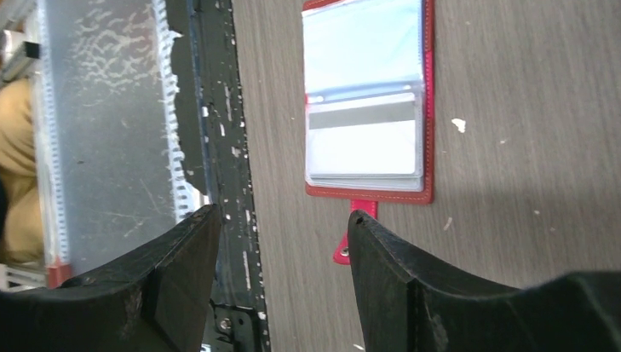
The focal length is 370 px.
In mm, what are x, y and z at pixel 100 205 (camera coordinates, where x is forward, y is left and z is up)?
(533, 315, -45)

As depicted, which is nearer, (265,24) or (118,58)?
(265,24)

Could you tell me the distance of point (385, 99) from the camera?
0.844ft

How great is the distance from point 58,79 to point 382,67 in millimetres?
602

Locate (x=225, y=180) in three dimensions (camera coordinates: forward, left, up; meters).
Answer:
(0.372, 0.087, -0.004)

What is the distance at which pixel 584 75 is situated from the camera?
0.664ft

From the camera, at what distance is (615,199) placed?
198 millimetres

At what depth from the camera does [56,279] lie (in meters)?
0.592

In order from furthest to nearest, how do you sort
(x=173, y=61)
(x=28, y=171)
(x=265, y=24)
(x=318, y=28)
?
(x=28, y=171) > (x=173, y=61) > (x=265, y=24) > (x=318, y=28)

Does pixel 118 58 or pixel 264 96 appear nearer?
pixel 264 96

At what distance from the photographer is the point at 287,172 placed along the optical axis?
0.325 m

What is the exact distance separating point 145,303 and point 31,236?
977 millimetres

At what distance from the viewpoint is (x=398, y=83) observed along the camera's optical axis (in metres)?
0.252

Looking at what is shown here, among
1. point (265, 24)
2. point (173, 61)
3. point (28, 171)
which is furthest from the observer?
point (28, 171)

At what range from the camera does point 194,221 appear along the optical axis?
0.407ft

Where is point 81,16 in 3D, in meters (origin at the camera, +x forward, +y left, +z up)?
(0.540, 0.353, 0.246)

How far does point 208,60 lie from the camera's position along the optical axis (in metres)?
0.378

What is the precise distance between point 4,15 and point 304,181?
786 millimetres

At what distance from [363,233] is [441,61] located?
169mm

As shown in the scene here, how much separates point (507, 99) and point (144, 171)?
1.323ft

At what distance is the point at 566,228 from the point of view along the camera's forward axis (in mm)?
211

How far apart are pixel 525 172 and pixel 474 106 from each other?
0.049 meters

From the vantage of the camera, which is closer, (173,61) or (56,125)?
(173,61)
